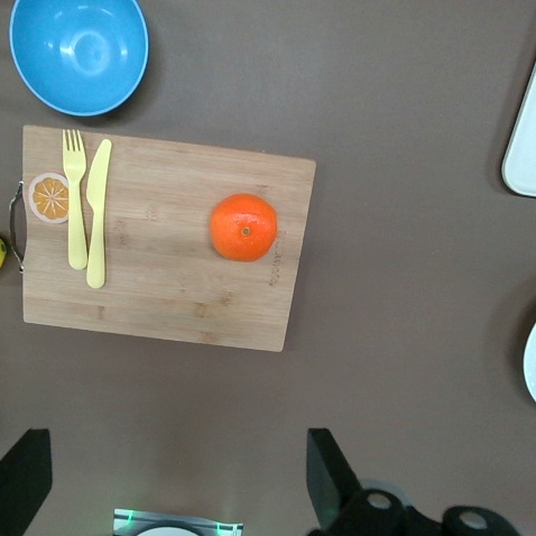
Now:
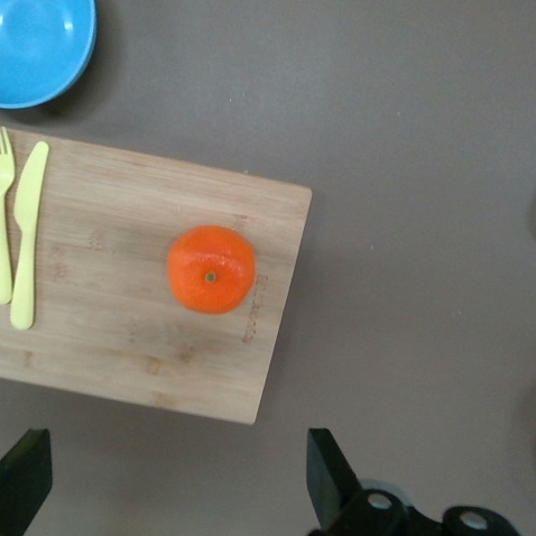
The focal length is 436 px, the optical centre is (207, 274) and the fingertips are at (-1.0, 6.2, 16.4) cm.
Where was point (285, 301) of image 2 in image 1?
[300, 250]
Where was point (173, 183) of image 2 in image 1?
[208, 164]
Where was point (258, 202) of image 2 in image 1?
[275, 174]
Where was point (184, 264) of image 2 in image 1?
[224, 223]
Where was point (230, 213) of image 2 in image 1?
[254, 184]
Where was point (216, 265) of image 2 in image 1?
[249, 221]
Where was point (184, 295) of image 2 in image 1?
[225, 247]
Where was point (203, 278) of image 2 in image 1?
[240, 232]
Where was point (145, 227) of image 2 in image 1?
[188, 200]
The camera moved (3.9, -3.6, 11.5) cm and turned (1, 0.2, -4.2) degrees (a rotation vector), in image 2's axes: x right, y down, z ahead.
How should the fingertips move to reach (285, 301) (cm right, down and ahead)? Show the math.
In image 1: (300, 250)
Lens distortion: small
Corrected for the turn = (300, 250) rotated by (-1, -0.2, 4.2) degrees = (300, 264)
Shift in y = 264 - 301 = -37 px
Pixels from centre = 264 - 274 = -10 px
Depth = (focal length * move down - pixels from centre * move ahead) / shift = (436 * (-3.6) - (-10) * 11.5) / (-37) = (-1569.6 - (-115)) / (-37) = -1454.6 / (-37) = 39.3 cm
Right of the camera = (x - centre x) * depth / focal length = (285 - 207) * 39.3 / 436 = 7.0 cm
Down from the camera = (y - centre y) * depth / focal length = (301 - 274) * 39.3 / 436 = 2.4 cm
From the fingertips = (right, down, depth) - fingertips = (7.0, 2.4, 39.3) - (-1.0, 6.2, 16.4) = (8.0, -3.8, 22.9) cm
If I closed now, would that point be between the fingertips? no
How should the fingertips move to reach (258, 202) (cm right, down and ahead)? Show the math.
In image 1: (275, 174)
Lens distortion: small
Corrected for the turn = (275, 174) rotated by (-1, -0.2, 4.2) degrees = (280, 187)
Shift in x = 280 - 258 = 22 px
Pixels from centre = 280 - 207 = 73 px
Depth = (focal length * move right - pixels from centre * move ahead) / shift = (436 * 3.9 - 73 * 11.5) / 22 = (1700.4 - 839.5) / 22 = 860.9 / 22 = 39.1 cm
Right of the camera = (x - centre x) * depth / focal length = (258 - 207) * 39.1 / 436 = 4.6 cm
Down from the camera = (y - centre y) * depth / focal length = (202 - 274) * 39.1 / 436 = -6.5 cm
From the fingertips = (right, down, depth) - fingertips = (4.6, -6.5, 39.1) - (-1.0, 6.2, 16.4) = (5.6, -12.7, 22.7) cm
If I closed now, would that point be between the fingertips? no
